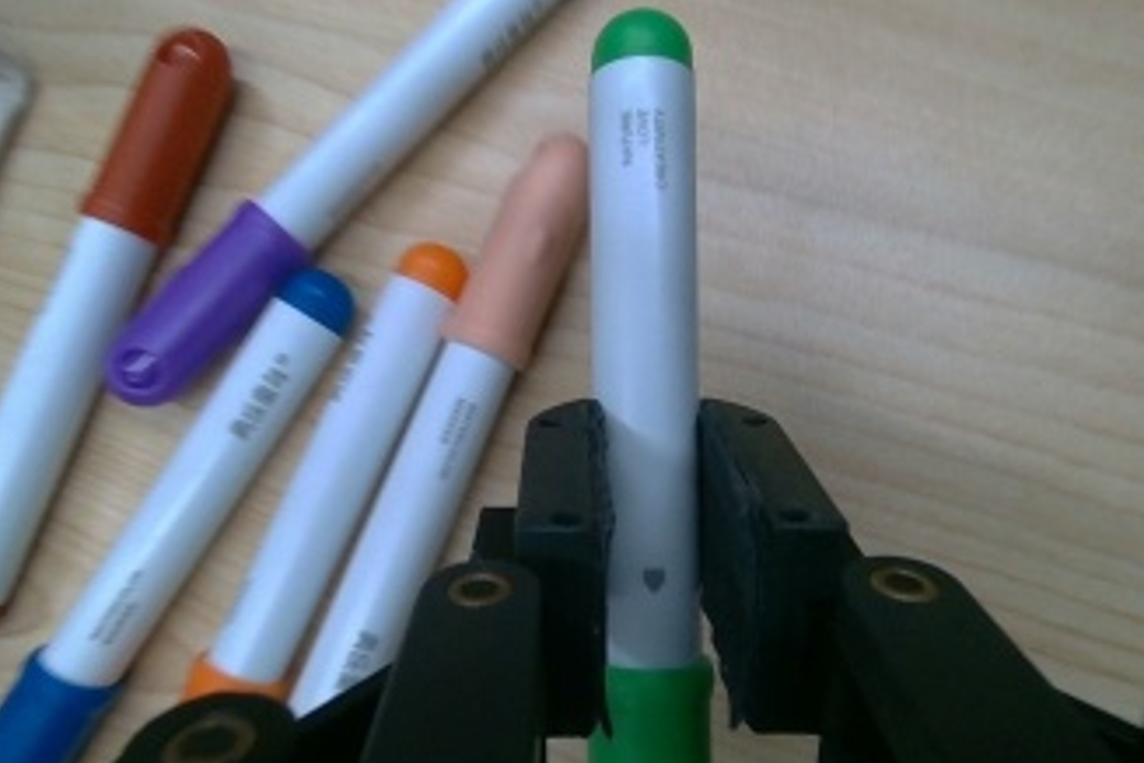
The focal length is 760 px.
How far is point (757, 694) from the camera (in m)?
0.08
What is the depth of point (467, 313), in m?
0.15
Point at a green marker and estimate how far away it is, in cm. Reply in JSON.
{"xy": [648, 761], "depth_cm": 9.4}
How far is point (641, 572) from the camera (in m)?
0.10
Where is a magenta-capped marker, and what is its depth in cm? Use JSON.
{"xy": [194, 320], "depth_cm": 15.0}
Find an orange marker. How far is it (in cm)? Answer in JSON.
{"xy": [134, 204], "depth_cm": 15.5}
